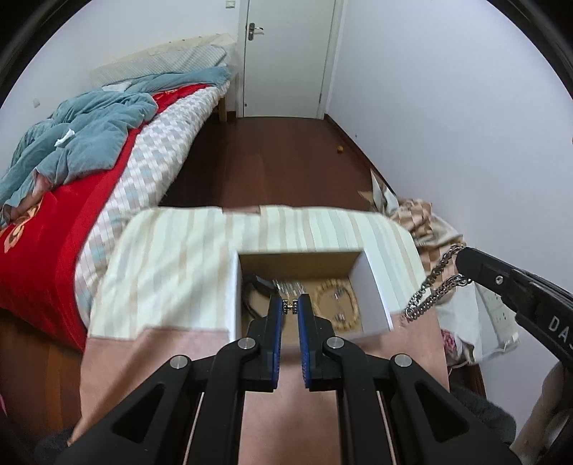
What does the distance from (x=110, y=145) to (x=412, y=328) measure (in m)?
0.82

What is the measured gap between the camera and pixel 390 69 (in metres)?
0.92

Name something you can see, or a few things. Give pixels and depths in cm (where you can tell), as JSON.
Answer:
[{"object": "wooden bead bracelet", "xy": [337, 304]}, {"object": "striped cloth", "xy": [172, 257], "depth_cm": 32.7}, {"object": "pink cloth", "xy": [150, 357], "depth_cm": 21.7}, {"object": "small metal earring", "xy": [290, 307]}, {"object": "open white box", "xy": [374, 286], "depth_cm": 26.2}]

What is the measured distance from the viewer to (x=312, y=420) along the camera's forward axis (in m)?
0.20

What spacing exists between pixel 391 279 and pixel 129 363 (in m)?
0.42

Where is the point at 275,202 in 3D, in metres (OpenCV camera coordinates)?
(-0.067, -0.212, 1.148)

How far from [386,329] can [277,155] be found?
1456 millimetres

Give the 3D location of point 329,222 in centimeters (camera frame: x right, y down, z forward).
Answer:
(7.9, -3.8, 41.9)

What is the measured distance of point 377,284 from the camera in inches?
10.16

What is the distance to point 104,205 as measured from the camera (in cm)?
35.2

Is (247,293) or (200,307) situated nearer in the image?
(200,307)

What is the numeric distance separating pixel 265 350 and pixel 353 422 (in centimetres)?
4.5

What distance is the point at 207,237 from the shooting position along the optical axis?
14.21 inches

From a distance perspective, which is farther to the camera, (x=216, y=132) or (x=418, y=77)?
(x=216, y=132)

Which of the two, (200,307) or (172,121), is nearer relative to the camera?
(200,307)

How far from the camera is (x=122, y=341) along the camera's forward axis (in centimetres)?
22.6

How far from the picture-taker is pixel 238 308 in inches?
9.60

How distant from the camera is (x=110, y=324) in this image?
234 mm
